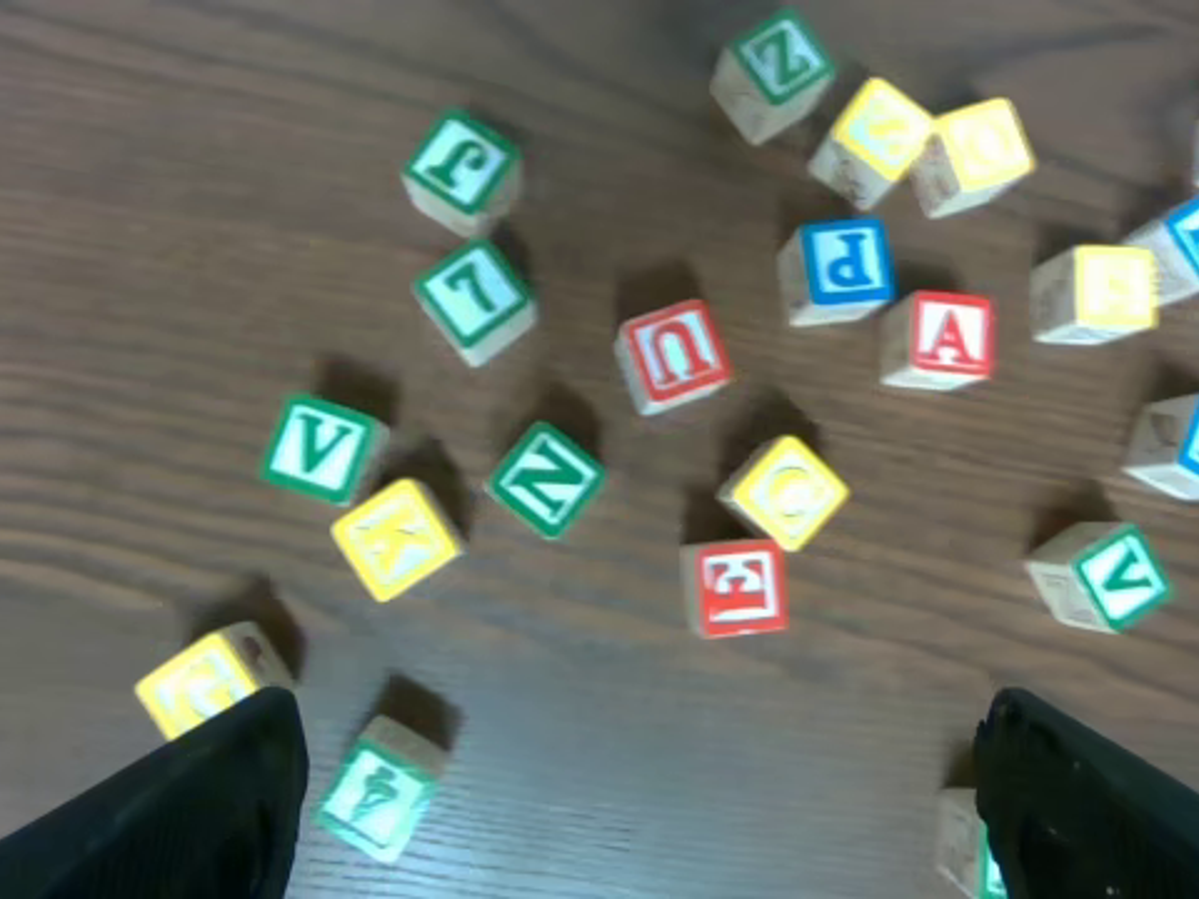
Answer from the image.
Question: From the camera's own point of view, is the yellow cube @ (393, 535) toward its left or right?
Answer: Left

Question: In a swap of the yellow cube @ (393, 535) and the pale yellow-faced cube @ (870, 148), is the pale yellow-faced cube @ (870, 148)'s trip across the image toward the left or right?
Answer: Left

Question: Which side of the photo is the pale yellow-faced cube @ (870, 148) on, right or left?
Answer: Right

Question: Moving your eyes downward from the top of the picture, which do you hit first: the pale yellow-faced cube @ (870, 148) or the yellow cube @ (393, 535)?
Answer: The pale yellow-faced cube

